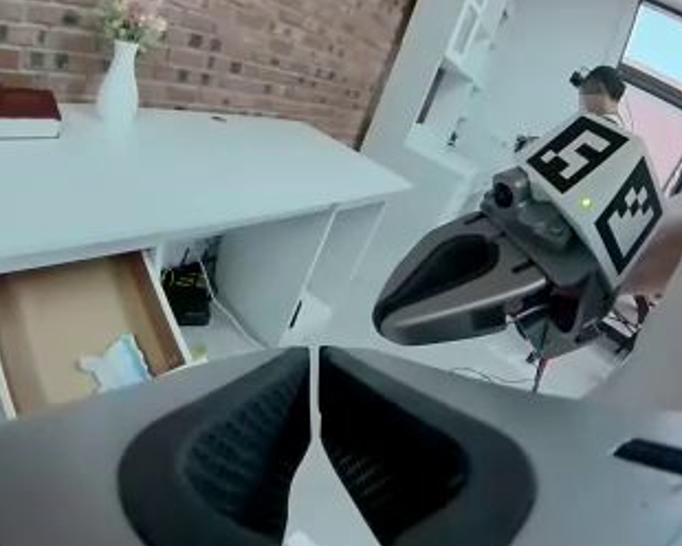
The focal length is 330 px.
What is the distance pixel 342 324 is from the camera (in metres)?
1.642

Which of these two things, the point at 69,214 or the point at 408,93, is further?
the point at 408,93

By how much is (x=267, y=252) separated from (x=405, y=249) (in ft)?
3.143

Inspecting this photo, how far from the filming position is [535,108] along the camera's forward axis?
224.8cm

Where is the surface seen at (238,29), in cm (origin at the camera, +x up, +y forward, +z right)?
(83.3, 91.5, -35.5)

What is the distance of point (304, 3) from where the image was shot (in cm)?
102.0

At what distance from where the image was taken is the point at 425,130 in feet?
7.129

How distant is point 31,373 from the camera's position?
45.3cm

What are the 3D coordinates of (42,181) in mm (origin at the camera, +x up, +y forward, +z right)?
(126, 424, -502)

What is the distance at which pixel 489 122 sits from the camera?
246.0cm

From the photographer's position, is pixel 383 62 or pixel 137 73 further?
pixel 383 62

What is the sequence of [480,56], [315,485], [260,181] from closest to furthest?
[260,181], [315,485], [480,56]

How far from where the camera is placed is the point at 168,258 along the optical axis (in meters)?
1.256

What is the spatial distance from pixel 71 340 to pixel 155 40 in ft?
2.392

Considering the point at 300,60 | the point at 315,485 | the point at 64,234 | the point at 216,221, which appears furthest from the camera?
the point at 300,60

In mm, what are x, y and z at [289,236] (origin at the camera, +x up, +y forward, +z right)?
(121, 1128, -177)

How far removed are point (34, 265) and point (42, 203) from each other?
0.096 m

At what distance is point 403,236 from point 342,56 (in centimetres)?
104.5

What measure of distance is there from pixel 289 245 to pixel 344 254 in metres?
0.336

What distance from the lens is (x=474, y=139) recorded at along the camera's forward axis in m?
2.564

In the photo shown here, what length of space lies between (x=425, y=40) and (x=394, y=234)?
3.617ft

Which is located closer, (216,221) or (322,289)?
(216,221)

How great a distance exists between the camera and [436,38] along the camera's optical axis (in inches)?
55.89
